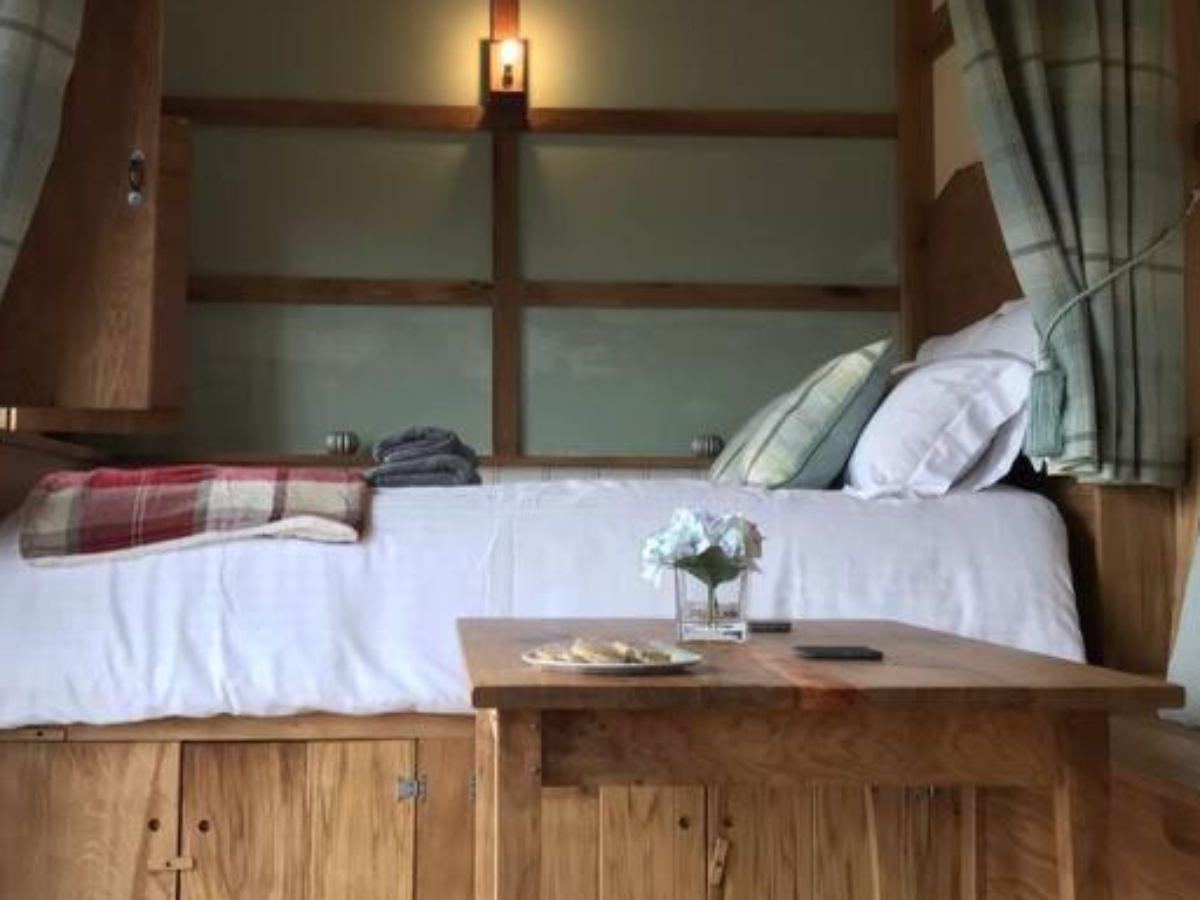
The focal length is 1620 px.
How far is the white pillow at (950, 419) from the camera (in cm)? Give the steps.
Edges: (859, 437), (1024, 437)
Physical size ≈ 33.2 cm
Size in pixels = 1024 - 859 = 165 px
Distance = focal length × physical size / size in pixels = 1620 × 33.2 / 165 = 326.0 cm
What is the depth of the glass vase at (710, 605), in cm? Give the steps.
Edges: (670, 577), (751, 577)
Physical size ≈ 12.0 cm
Size in pixels = 751 - 670 = 81 px
Distance = focal length × physical size / size in pixels = 1620 × 12.0 / 81 = 240.0 cm
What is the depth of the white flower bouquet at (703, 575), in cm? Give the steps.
Edges: (702, 508), (702, 641)
Physical size ≈ 19.3 cm
Size in pixels = 641 - 508 = 133 px
Distance = focal length × physical size / size in pixels = 1620 × 19.3 / 133 = 235.1 cm
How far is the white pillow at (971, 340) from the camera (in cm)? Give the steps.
Edges: (920, 346), (1038, 343)
Physical size ≈ 26.3 cm
Size in pixels = √((1038 - 920)² + (346 - 343)²) = 118 px
Distance = focal length × physical size / size in pixels = 1620 × 26.3 / 118 = 361.1 cm
